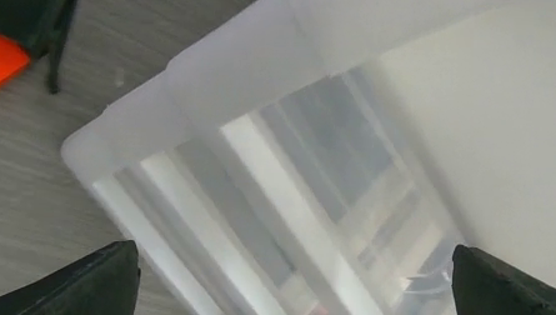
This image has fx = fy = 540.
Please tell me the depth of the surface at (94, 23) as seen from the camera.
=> Approximately 12 inches.
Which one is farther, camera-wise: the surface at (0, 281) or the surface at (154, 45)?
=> The surface at (154, 45).
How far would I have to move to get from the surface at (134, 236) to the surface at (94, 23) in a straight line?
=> Approximately 5 inches.
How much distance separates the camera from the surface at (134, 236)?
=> Approximately 11 inches.
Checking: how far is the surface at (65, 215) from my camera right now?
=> Approximately 11 inches.
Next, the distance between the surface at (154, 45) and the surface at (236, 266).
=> Approximately 6 inches.
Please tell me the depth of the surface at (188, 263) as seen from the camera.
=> Approximately 11 inches.
